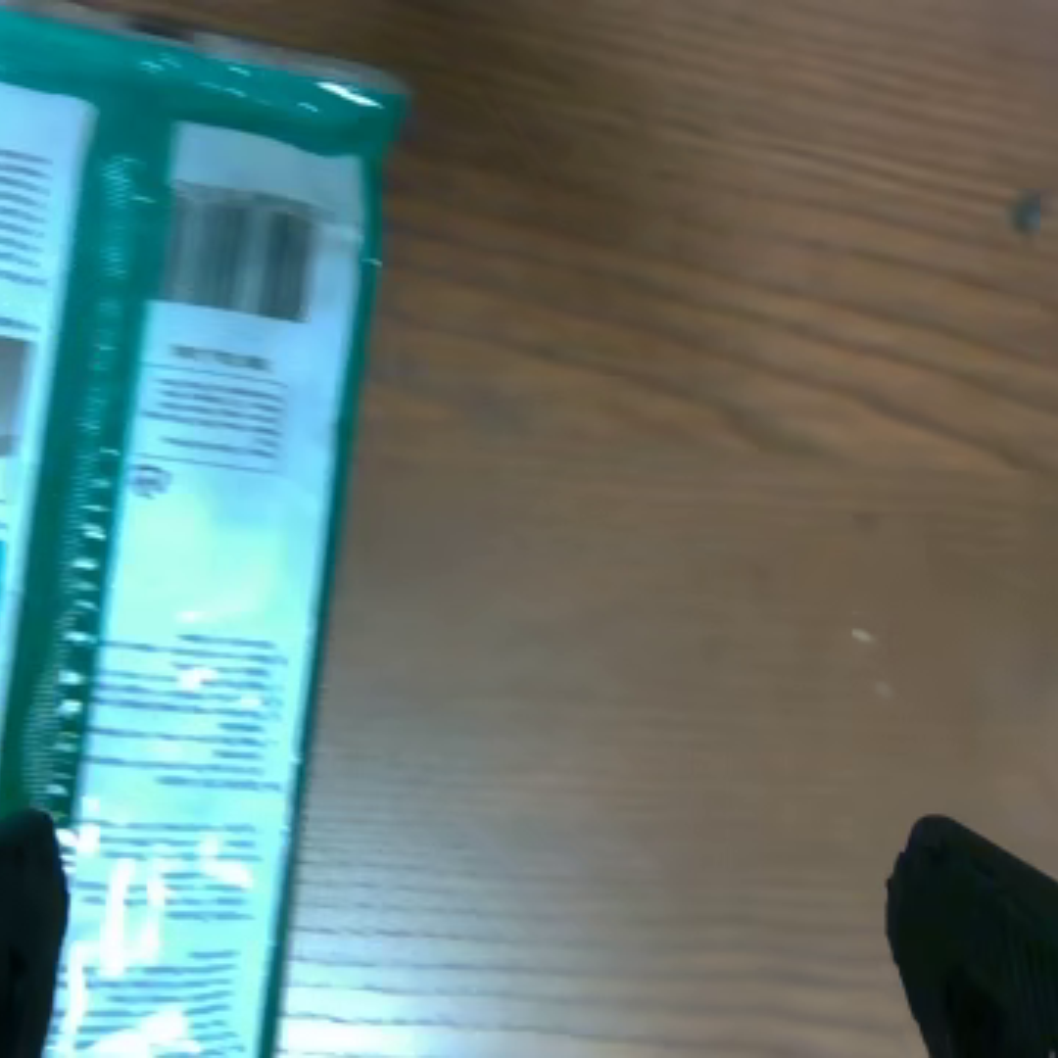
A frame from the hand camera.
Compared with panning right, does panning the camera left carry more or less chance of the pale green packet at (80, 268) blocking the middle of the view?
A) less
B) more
B
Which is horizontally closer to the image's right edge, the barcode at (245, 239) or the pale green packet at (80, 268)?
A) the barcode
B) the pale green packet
A
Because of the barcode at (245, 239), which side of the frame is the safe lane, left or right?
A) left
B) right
B
